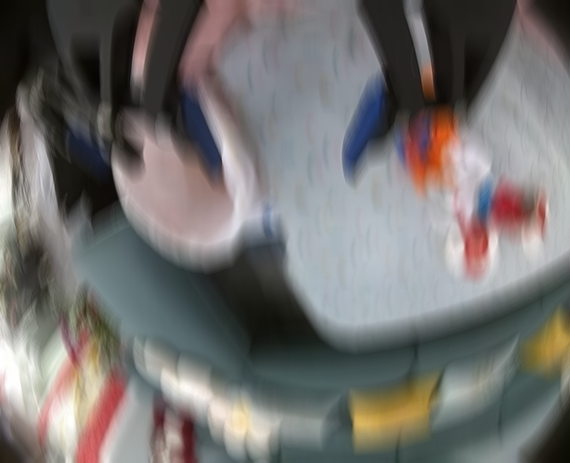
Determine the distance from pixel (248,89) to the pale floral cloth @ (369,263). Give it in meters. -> Estimated: 0.288 meters.
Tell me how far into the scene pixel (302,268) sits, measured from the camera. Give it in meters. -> Close to 0.335 meters.
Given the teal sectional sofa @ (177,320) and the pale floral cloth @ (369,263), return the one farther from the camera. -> The teal sectional sofa is further away.
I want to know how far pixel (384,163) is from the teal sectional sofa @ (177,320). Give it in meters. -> Looks like 0.683 meters.
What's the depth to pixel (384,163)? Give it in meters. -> 0.233 meters, roughly.
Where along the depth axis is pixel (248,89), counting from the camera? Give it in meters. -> It's 0.214 meters away.
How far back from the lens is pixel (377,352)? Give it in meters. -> 0.663 meters.
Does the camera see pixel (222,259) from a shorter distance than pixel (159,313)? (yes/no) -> no
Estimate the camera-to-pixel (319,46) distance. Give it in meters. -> It's 0.175 meters away.
